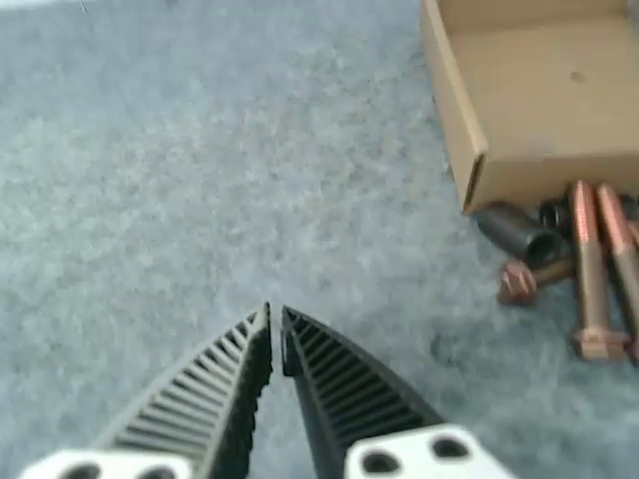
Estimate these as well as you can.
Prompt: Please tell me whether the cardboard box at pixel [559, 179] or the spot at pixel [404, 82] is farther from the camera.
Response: Ranking the cardboard box at pixel [559, 179] and the spot at pixel [404, 82] by depth, the farther comes out as the spot at pixel [404, 82].

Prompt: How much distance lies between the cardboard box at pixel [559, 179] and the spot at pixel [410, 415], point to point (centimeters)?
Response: The vector from the cardboard box at pixel [559, 179] to the spot at pixel [410, 415] has a length of 15.1 cm.

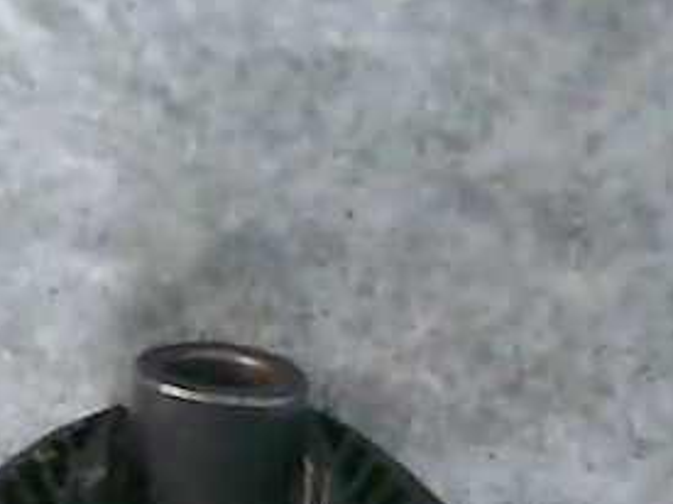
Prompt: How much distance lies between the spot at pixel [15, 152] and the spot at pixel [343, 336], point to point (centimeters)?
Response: The vector from the spot at pixel [15, 152] to the spot at pixel [343, 336] has a length of 3.9 cm.

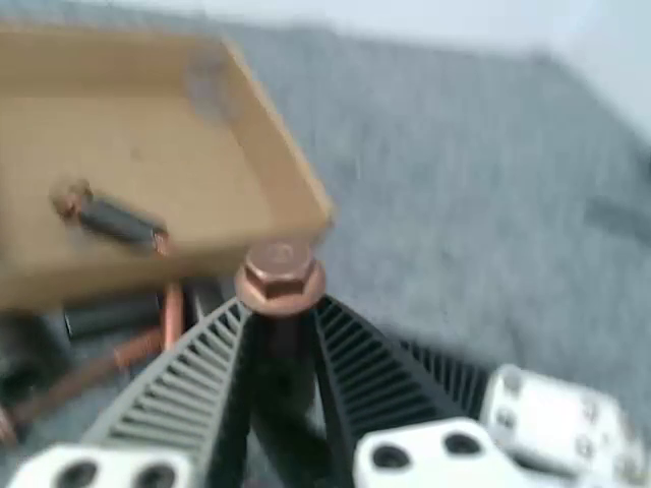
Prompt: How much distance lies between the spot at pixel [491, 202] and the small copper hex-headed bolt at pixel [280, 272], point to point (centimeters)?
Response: The vector from the spot at pixel [491, 202] to the small copper hex-headed bolt at pixel [280, 272] has a length of 29.5 cm.

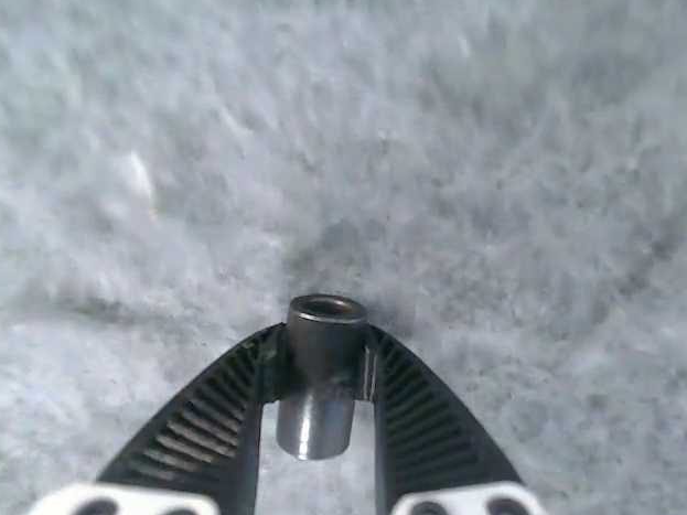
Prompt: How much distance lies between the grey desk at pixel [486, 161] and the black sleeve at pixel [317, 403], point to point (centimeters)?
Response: The vector from the grey desk at pixel [486, 161] to the black sleeve at pixel [317, 403] has a length of 6.5 cm.

